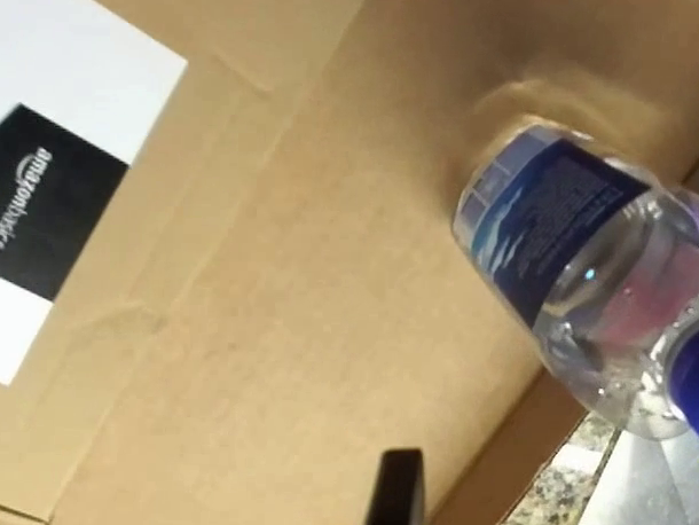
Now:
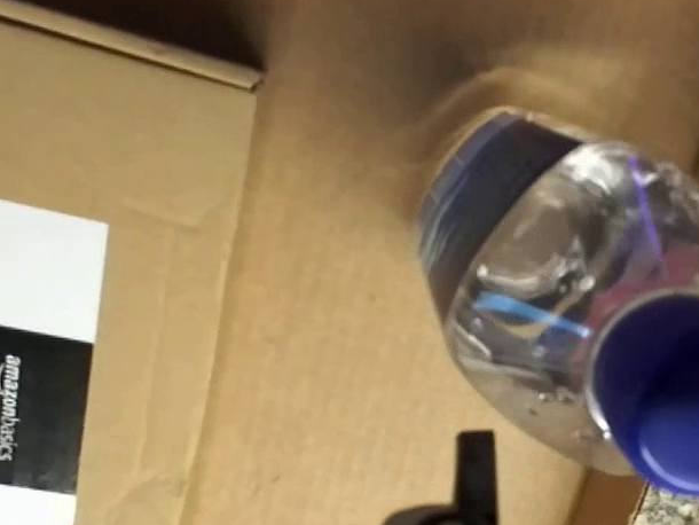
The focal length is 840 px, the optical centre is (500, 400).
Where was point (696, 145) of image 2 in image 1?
[684, 171]
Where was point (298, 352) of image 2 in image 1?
[297, 238]
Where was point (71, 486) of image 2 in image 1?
[52, 293]
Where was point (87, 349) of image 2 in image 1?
[122, 169]
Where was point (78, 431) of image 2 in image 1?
[80, 243]
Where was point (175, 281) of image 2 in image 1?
[226, 135]
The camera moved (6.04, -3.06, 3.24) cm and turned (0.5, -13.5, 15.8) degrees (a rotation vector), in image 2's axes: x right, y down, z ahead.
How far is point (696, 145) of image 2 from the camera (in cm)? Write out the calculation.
Same point in image 1: (684, 171)
Lens distortion: small
Corrected for the turn = (684, 171) rotated by (-0.5, 13.5, -15.8) degrees = (827, 89)
Disparity in x = 827 − 696 = 131 px
Pixels from centre = 827 − 500 = 327 px
Depth = (focal length × move right − pixels from centre × move ahead) ÷ disparity = (840 × 6.04 − 327 × 3.24) ÷ 131 = (5073.6 − 1059.48) ÷ 131 = 4014.12 ÷ 131 = 30.6 cm
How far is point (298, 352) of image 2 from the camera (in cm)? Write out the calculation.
Same point in image 1: (297, 238)
Lens distortion: small
Corrected for the turn = (297, 238) rotated by (-0.5, 13.5, -15.8) degrees = (463, 283)
Disparity in x = 463 − 298 = 165 px
Pixels from centre = 463 − 500 = -37 px
Depth = (focal length × move right − pixels from centre × move ahead) ÷ disparity = (840 × 6.04 − (-37) × 3.24) ÷ 165 = (5073.6 − (-119.88)) ÷ 165 = 5193.48 ÷ 165 = 31.5 cm
